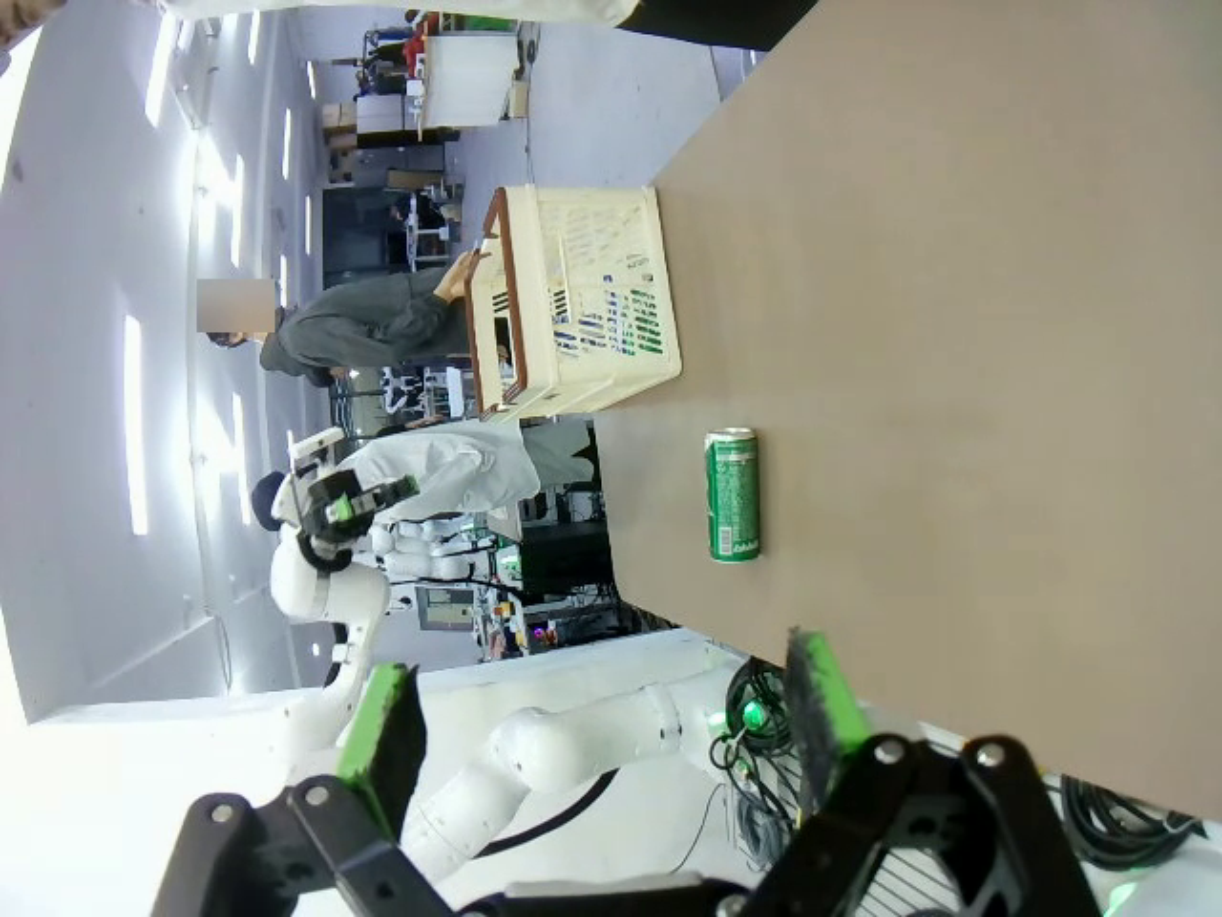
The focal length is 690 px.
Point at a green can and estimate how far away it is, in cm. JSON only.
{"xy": [732, 449], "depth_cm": 66.3}
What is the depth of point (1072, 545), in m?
0.34
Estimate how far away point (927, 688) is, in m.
0.47
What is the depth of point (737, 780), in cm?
94.9
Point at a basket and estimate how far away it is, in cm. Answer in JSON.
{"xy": [566, 277], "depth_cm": 78.9}
